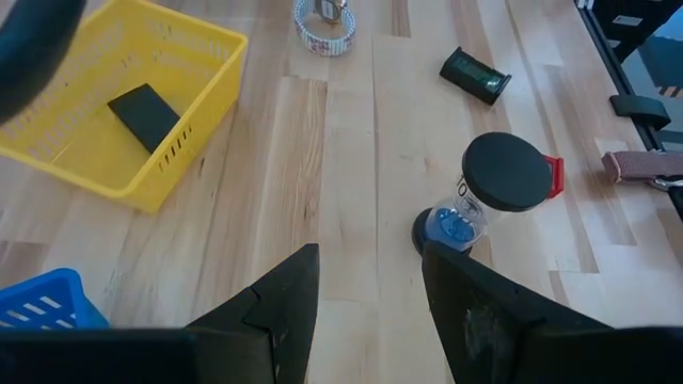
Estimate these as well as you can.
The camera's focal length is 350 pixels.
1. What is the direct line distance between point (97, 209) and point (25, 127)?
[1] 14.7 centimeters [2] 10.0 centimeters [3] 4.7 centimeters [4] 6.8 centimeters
4
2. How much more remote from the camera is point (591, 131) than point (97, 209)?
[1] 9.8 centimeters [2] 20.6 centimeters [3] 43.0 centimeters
1
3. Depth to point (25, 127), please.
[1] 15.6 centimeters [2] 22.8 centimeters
2
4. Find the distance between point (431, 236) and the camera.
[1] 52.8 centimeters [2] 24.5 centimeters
2
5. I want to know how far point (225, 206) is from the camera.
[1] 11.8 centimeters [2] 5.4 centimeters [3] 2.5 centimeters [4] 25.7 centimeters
4
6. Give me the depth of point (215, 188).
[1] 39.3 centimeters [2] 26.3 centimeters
2
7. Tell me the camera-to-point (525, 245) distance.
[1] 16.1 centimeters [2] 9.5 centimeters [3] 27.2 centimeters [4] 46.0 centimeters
3
